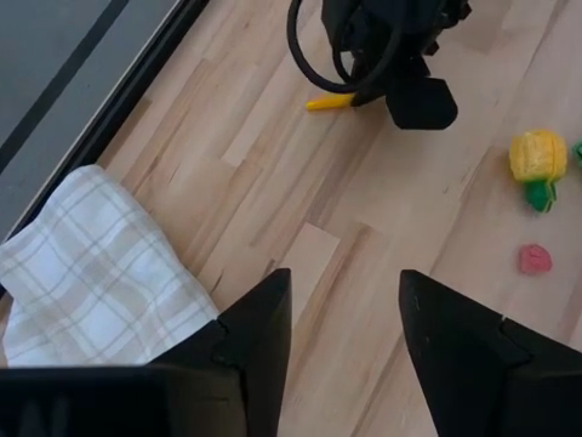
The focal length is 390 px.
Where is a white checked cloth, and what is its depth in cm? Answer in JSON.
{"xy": [112, 302], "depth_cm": 36.8}
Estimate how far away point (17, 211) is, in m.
1.393
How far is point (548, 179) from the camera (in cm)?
36.9
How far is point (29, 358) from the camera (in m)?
0.360
